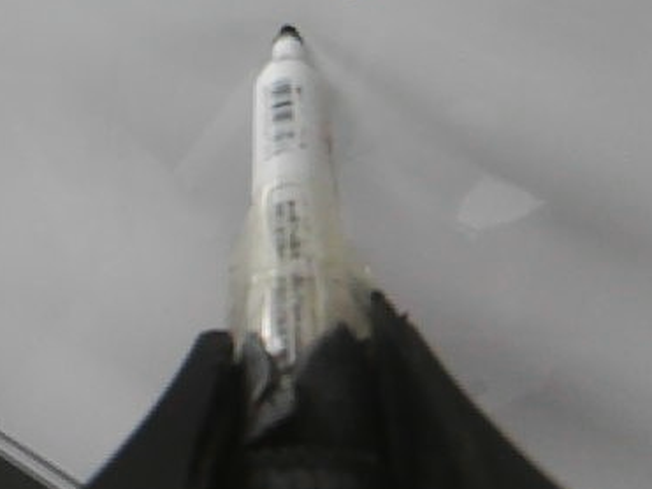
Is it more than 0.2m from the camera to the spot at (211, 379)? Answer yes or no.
No.
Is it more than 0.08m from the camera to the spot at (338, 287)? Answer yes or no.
Yes.
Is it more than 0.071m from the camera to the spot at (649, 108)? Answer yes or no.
Yes.
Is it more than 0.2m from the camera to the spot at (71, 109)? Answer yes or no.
Yes.
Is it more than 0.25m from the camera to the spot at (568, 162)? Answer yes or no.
No.
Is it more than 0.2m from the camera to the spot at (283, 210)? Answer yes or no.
No.
